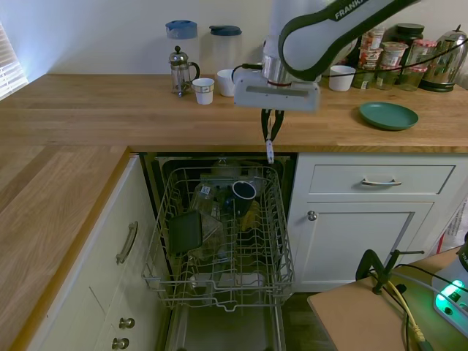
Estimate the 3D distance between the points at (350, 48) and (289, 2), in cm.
14.1
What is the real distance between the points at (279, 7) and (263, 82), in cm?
15.3
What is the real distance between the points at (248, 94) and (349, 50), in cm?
22.9
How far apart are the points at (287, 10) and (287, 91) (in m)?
0.172
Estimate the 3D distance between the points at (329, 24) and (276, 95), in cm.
23.9
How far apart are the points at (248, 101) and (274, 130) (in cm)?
10.8
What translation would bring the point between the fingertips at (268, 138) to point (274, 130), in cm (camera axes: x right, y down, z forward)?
1.2, -1.7, -2.9
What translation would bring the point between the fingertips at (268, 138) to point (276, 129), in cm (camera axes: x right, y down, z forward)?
1.5, -1.9, -3.0
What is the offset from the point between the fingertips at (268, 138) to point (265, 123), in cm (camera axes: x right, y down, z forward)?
-1.4, -3.3, -4.1
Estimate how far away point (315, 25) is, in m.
0.447
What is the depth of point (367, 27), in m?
0.419
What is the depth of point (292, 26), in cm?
46.8
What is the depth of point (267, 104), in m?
0.685
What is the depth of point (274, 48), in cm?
58.9
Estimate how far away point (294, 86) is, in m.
0.653
